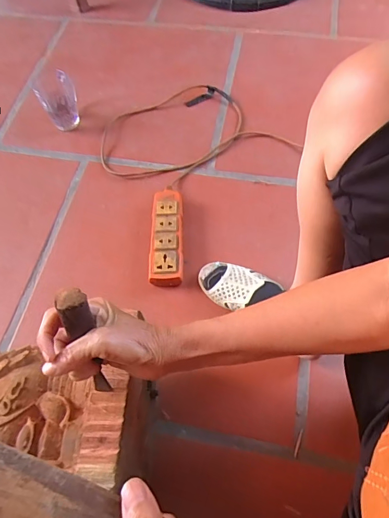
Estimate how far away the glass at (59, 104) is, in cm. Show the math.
Edges: (43, 72), (77, 127)
Actual size ≈ 14.8 cm
Size in the image = √((77 − 43)² + (127 − 72)²) = 65 px
Focal length ≈ 380 px
Depth = focal length × actual size / size in the image = 380 × 14.8 / 65 = 86.5 cm
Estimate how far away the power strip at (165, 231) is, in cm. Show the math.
Edges: (166, 188), (166, 286)
Actual size ≈ 19.0 cm
Size in the image = 286 − 188 = 98 px
Depth = focal length × actual size / size in the image = 380 × 19.0 / 98 = 73.7 cm
